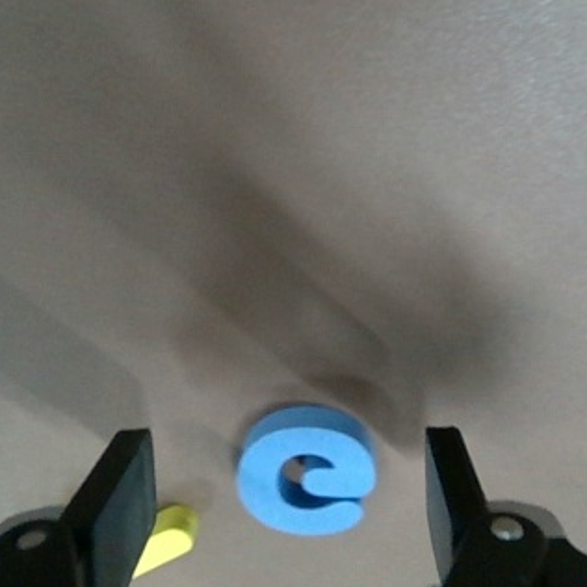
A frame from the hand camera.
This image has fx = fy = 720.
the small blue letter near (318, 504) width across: 1.2 in.
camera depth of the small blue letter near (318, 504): 6.3 in.
